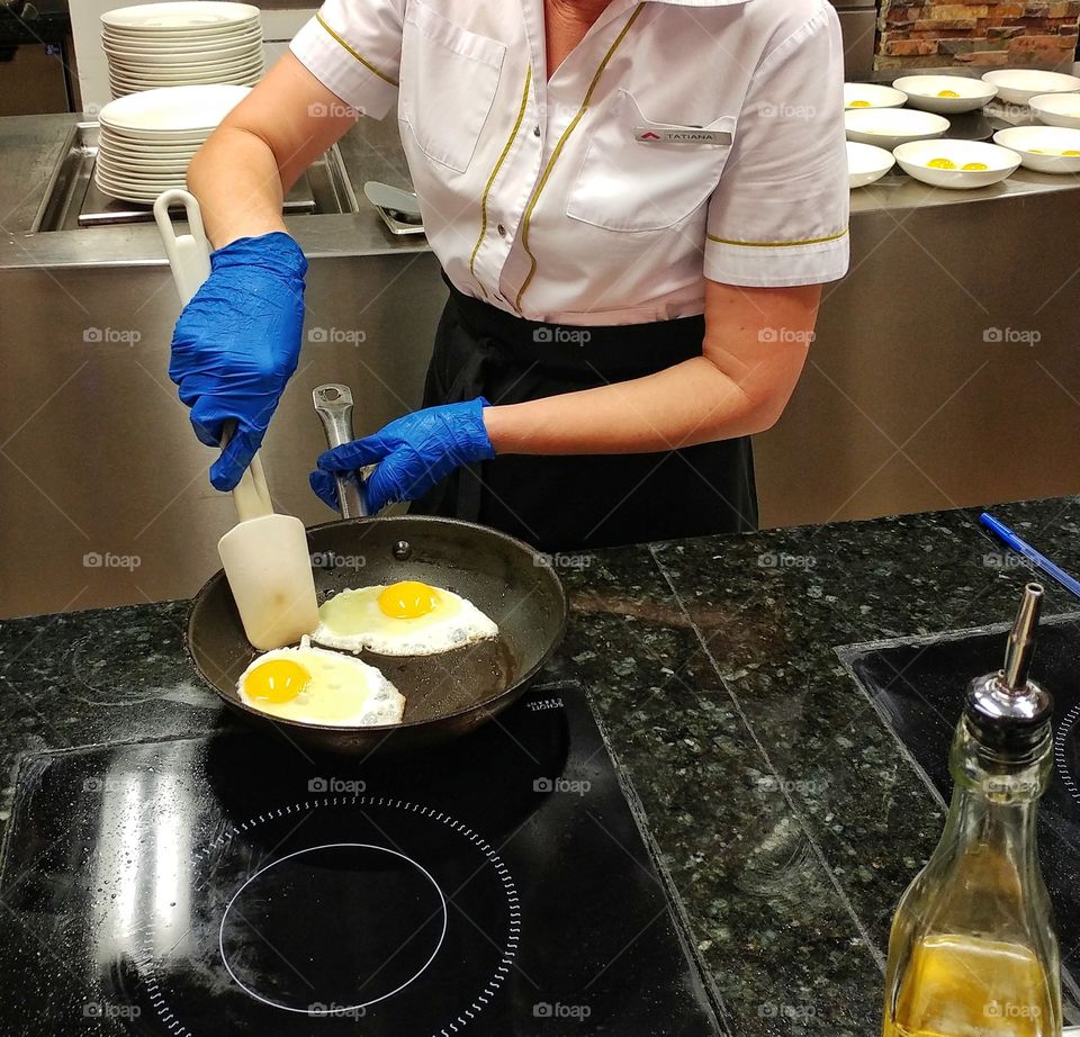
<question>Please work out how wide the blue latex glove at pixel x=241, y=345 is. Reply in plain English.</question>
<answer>The physical width of the blue latex glove at pixel x=241, y=345 comes out to 0.3 ft.</answer>
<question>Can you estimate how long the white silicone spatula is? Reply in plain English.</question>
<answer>The object referred to as the white silicone spatula is roughly 1.0 ft long.</answer>
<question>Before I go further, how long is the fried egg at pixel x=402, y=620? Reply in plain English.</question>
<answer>From one end to the other, the fried egg at pixel x=402, y=620 is roughly 0.4 ft.</answer>
